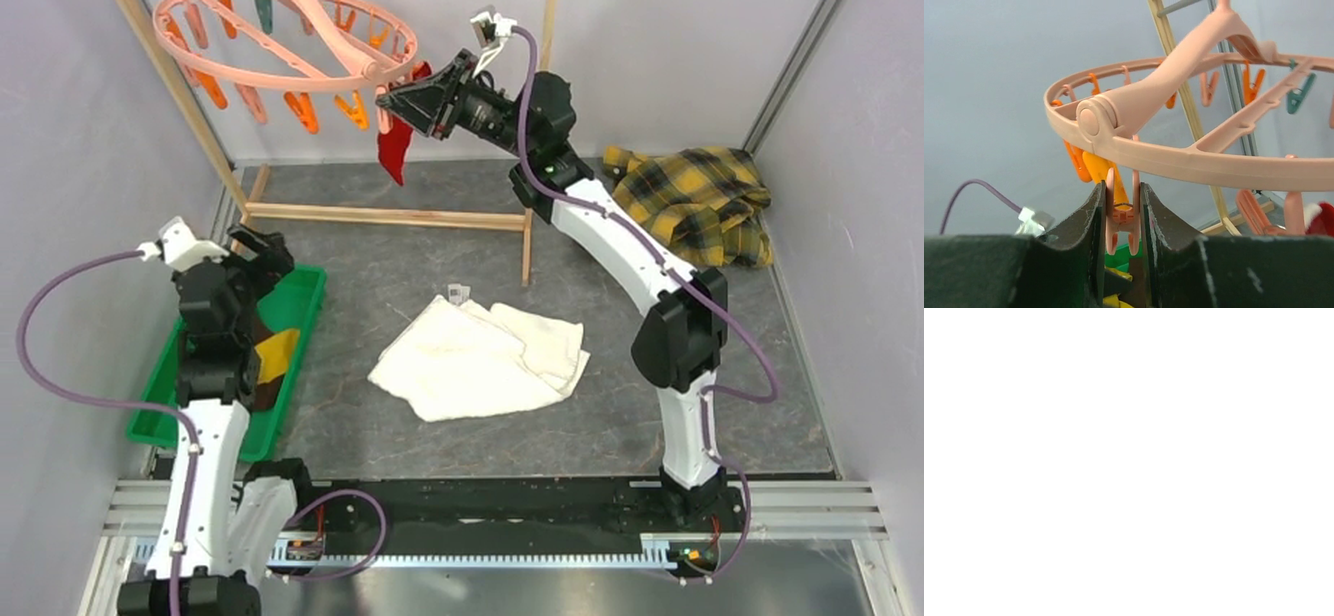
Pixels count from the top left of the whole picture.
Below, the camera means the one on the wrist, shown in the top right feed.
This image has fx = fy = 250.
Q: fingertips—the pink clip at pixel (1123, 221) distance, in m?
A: I'd put it at 0.020 m.
